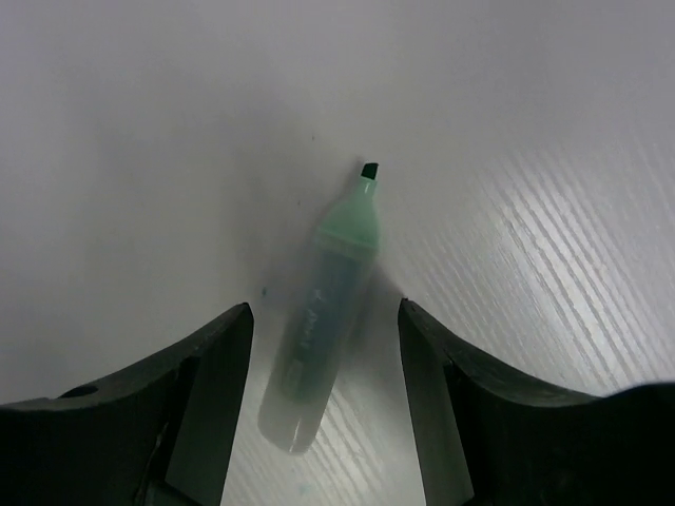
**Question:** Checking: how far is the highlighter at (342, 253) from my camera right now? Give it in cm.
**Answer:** 14.6

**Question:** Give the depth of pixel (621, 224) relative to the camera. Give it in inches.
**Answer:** 5.4

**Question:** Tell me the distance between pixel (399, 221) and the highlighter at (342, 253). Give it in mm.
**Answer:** 23

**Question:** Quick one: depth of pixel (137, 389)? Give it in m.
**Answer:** 0.073

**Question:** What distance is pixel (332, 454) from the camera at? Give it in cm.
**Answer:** 16.2

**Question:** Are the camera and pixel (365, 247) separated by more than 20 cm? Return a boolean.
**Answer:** False

